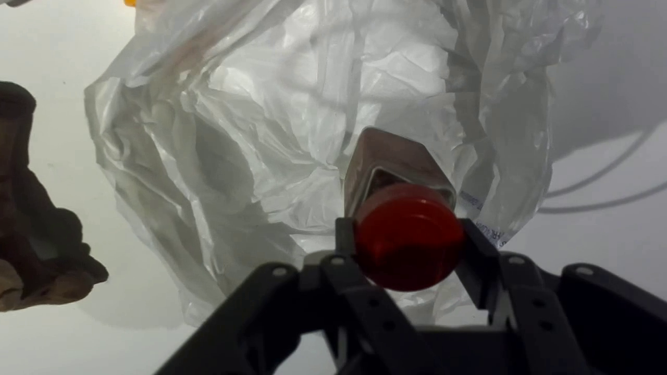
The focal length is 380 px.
**Question:** Say how far the cap near (409, 237) is from pixel (453, 347). I need it in mm. Number only.
**Answer:** 58

**Question:** Estimate depth: the cap near (409, 237). I need it in mm. Number only.
**Answer:** 145

**Question:** Give me the depth of pixel (614, 261). I need it in mm. Number only.
**Answer:** 383

**Question:** is the camera less than 80mm away from pixel (183, 43)
**Answer:** no

**Question:** What's the 3D distance pixel (164, 66) to pixel (614, 261), in mm? Number only.
**Answer:** 434

**Question:** Find the distance between pixel (535, 66) and the camera. I need it in mm. Number only.
**Answer:** 233

**Question:** Which sits in front relative to the camera, pixel (422, 102) or pixel (420, 175)?
**Answer:** pixel (420, 175)

**Question:** From where the camera stands, is pixel (453, 347) or pixel (164, 66) closer?
**Answer:** pixel (453, 347)

